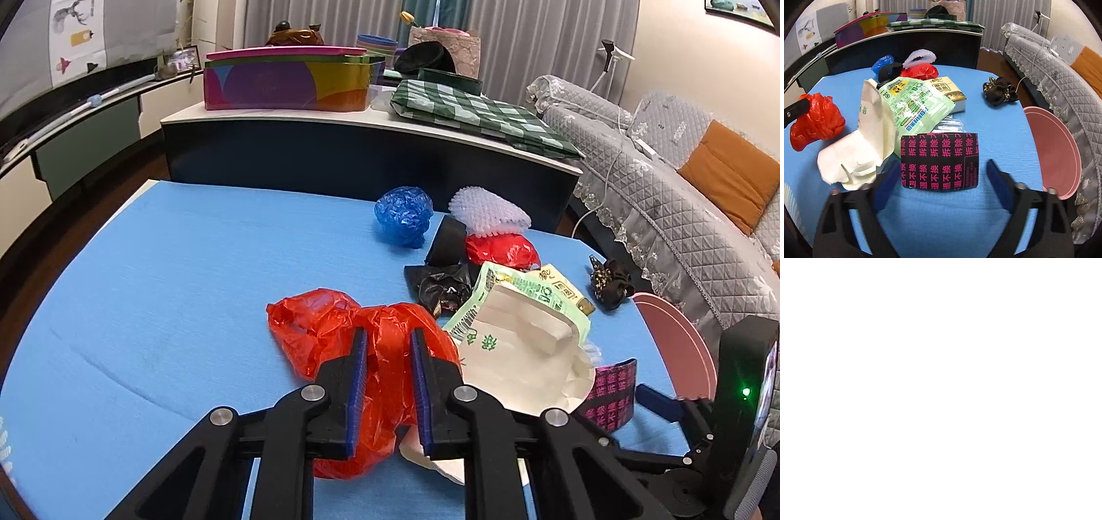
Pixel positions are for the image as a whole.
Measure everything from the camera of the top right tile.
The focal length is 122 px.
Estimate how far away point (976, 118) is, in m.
0.176
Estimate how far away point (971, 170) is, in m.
0.112
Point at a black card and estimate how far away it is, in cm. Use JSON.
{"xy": [939, 161], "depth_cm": 11.0}
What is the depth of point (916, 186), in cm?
10.9
